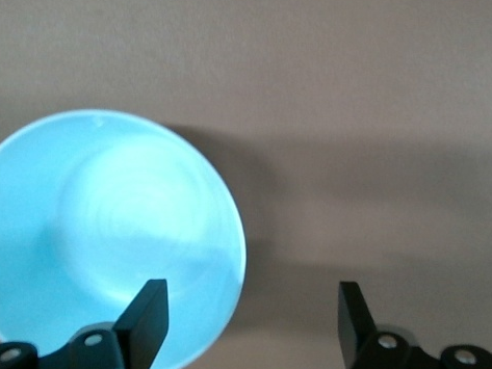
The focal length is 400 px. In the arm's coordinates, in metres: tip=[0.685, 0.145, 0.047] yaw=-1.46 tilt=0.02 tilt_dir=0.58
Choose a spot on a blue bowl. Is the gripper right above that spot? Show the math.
Blue bowl: pixel (94, 234)
Where the gripper would land: (261, 257)
Offset right in the picture ≈ -0.084 m
Offset up in the picture ≈ 0.016 m
Picture right, in the arm's axes = (cos(yaw), sin(yaw)) = (cos(-1.46), sin(-1.46)) = (0.111, -0.994)
Picture up, in the arm's axes = (-sin(yaw), cos(yaw)) = (0.994, 0.111)
Move = offset right * picture right + offset up * picture up = -0.084 * (0.111, -0.994) + 0.016 * (0.994, 0.111) = (0.007, 0.085) m
New position = tip + move = (0.685, 0.145) + (0.007, 0.085) = (0.692, 0.230) m
Distance to move = sqrt(0.007^2 + 0.085^2) = 0.085 m
Lined up (within 0.02 m)? 0.085 >= 0.02, so no
